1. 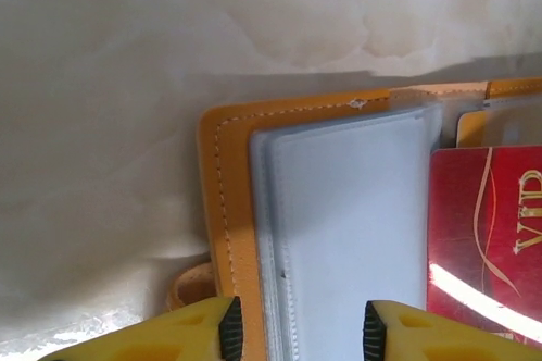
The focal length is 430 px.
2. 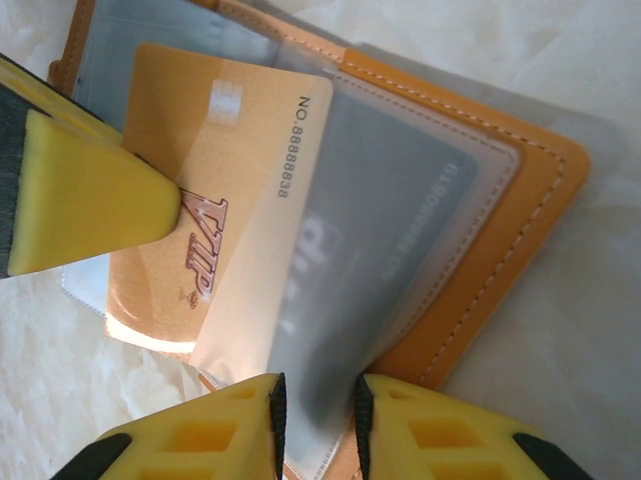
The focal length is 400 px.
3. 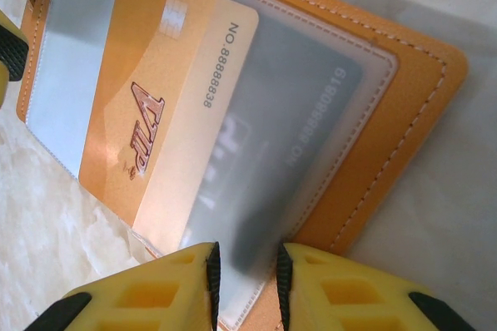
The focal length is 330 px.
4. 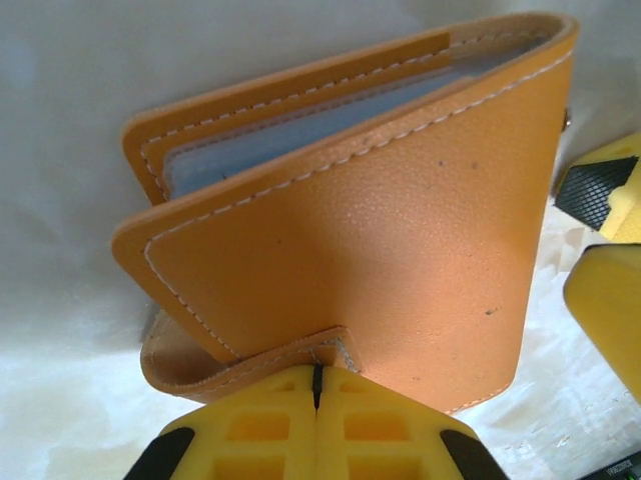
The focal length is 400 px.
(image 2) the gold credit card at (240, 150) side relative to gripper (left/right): left
